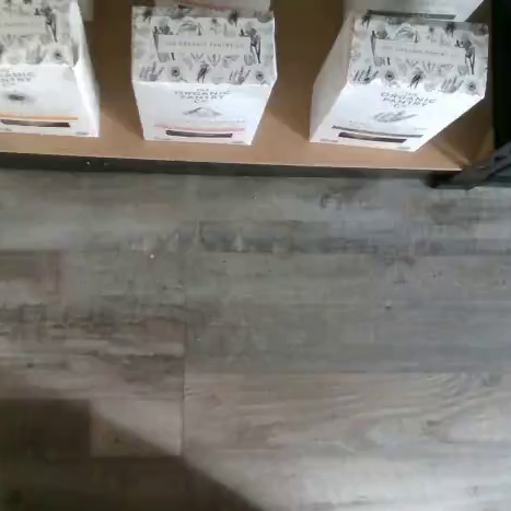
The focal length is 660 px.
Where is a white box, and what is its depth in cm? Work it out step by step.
Position in the image: (205, 65)
Endpoints: (132, 73), (275, 78)
Span in pixels = √((275 - 132)² + (78 - 73)²) = 143 px
Real span ≈ 12.0 cm
Depth = focal length · real span / span in pixels = 660 · 12.0 / 143 = 55.4 cm
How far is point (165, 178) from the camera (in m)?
0.801
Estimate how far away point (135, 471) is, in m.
0.760
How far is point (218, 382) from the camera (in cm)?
77.5
